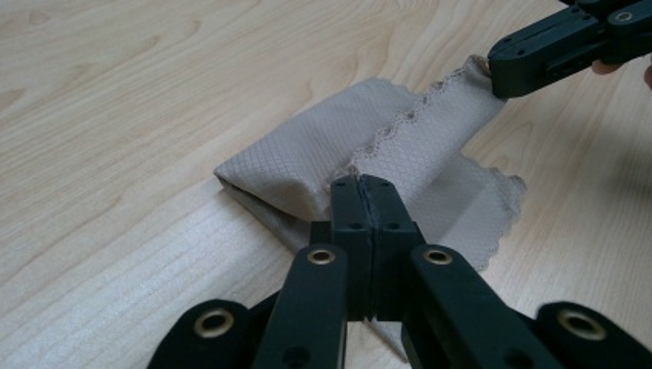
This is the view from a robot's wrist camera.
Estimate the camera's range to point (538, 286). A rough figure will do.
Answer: Around 171 mm.
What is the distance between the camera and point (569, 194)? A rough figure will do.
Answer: Around 211 mm.
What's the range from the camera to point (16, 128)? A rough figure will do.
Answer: Around 171 mm.
